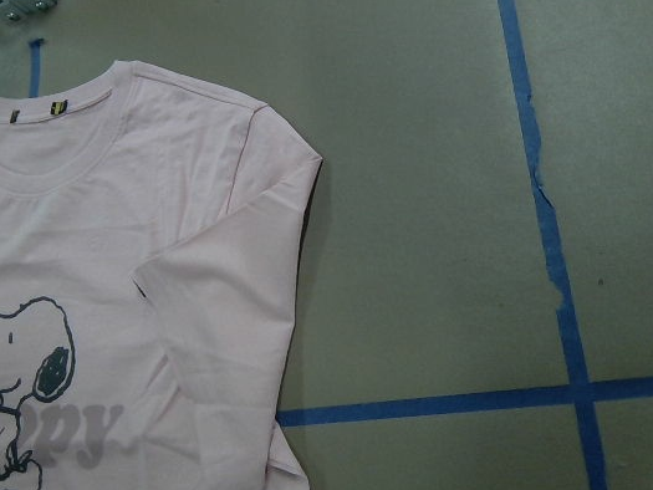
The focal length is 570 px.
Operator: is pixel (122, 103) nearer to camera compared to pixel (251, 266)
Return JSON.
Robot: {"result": false}
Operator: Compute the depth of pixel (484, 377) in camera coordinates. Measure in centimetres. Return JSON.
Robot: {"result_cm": 32.5}
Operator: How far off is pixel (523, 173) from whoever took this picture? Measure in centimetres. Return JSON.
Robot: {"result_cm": 34.3}
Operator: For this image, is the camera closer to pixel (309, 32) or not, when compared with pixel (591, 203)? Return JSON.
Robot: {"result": false}
